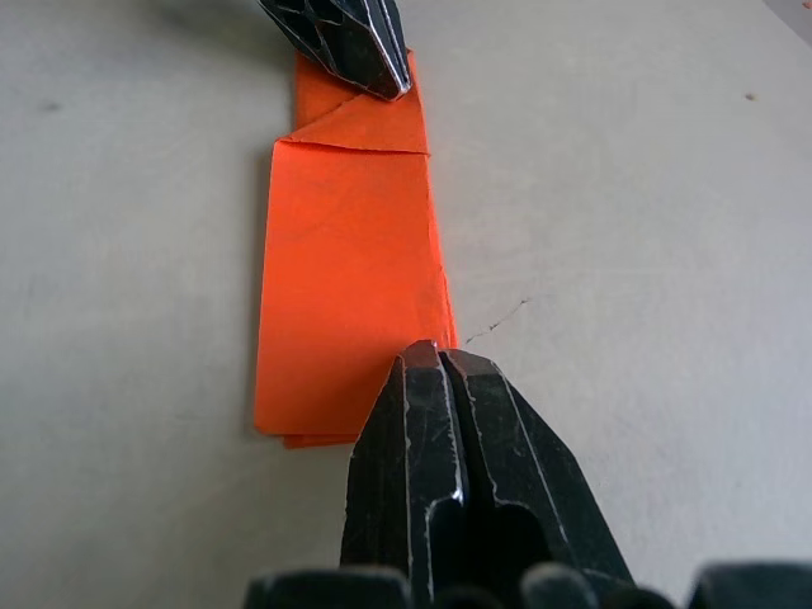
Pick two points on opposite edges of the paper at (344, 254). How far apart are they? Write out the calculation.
Physical span ≈ 4.3 cm
Edge pixels: (265, 249), (442, 262)
Span in pixels = √((442 - 265)² + (262 - 249)²) = 177 px
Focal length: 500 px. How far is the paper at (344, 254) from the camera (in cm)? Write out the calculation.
Depth = focal length × physical span / span in pixels = 500 × 4.3 / 177 = 12.1 cm
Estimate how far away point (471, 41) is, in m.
0.16
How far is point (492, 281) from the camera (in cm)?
12.6
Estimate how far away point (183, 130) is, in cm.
13.4
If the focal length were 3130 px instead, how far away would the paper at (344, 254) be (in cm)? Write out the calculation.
Depth = focal length × physical span / span in pixels = 3130 × 4.3 / 177 = 76.0 cm
